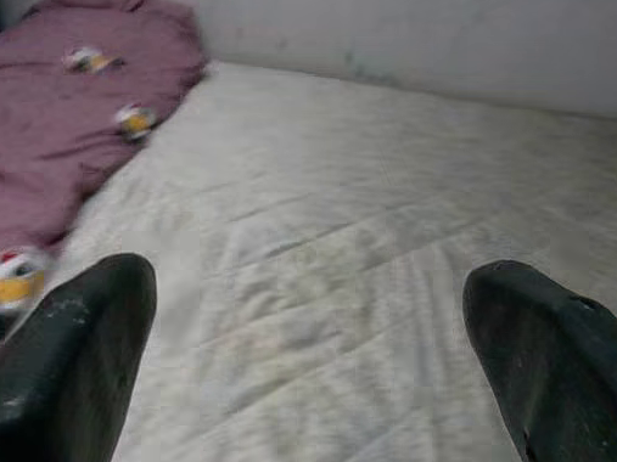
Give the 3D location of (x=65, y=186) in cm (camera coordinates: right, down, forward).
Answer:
(-34.2, -6.2, 68.2)

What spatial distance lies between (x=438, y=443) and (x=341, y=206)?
1.369 feet

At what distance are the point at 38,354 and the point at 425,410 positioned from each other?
1.624 feet

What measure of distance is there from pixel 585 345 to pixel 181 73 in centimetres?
114.3

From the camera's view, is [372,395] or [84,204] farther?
[84,204]

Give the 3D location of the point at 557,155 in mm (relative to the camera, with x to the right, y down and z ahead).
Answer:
(535, -163, 1106)

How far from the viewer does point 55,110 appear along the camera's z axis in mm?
877

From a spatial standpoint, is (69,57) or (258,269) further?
(69,57)

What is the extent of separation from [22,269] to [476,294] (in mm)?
579

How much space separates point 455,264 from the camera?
2.358 feet

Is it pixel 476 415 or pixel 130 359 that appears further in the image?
pixel 476 415

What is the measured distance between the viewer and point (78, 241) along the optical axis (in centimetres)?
64.5

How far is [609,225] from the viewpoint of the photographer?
887 mm

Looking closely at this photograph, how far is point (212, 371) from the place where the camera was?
503 mm

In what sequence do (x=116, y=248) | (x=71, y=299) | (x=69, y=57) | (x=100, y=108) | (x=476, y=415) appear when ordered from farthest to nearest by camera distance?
1. (x=69, y=57)
2. (x=100, y=108)
3. (x=116, y=248)
4. (x=476, y=415)
5. (x=71, y=299)

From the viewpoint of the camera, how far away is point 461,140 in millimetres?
1098

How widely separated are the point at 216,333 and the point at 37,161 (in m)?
0.42

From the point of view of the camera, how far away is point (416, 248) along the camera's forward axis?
736 millimetres

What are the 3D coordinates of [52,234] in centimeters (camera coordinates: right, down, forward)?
(-32.8, 0.4, 62.0)

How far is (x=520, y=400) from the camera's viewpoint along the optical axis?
83 mm

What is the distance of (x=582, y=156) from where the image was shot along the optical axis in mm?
1117

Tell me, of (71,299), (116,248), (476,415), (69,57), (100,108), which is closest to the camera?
(71,299)

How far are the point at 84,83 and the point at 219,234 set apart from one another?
0.53m
